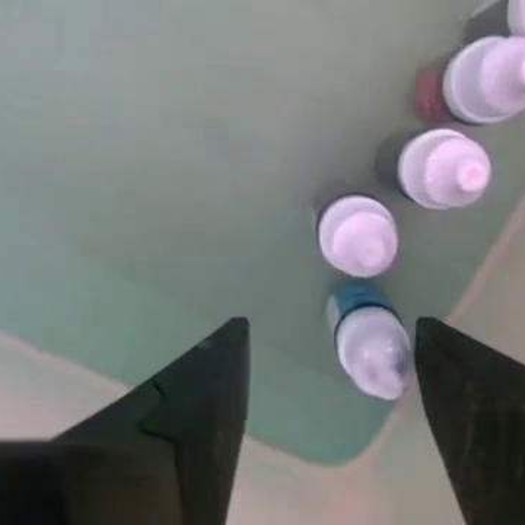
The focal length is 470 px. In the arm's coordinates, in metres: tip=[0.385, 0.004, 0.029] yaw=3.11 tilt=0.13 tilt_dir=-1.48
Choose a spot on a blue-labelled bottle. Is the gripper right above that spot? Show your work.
Blue-labelled bottle: pixel (371, 343)
Going straight down, the gripper lands at: (344, 340)
Offset right in the picture ~ 0.006 m
Offset up in the picture ~ 0.001 m
Picture right, in the arm's axes = (cos(yaw), sin(yaw)) = (cos(3.11), sin(3.11)) = (-1.000, 0.032)
Picture up, in the arm's axes = (-sin(yaw), cos(yaw)) = (-0.032, -1.000)
Move = offset right * picture right + offset up * picture up = 0.006 * (-1.000, 0.032) + 0.001 * (-0.032, -1.000) = (-0.006, -0.001) m
Target = tip + move = (0.385, 0.004) + (-0.006, -0.001) = (0.379, 0.003) m
Distance to move = sqrt((-0.006)**2 + (-0.001)**2) = 0.006 m
Lined up (within 0.02 m)? 0.006 < 0.02, so yes
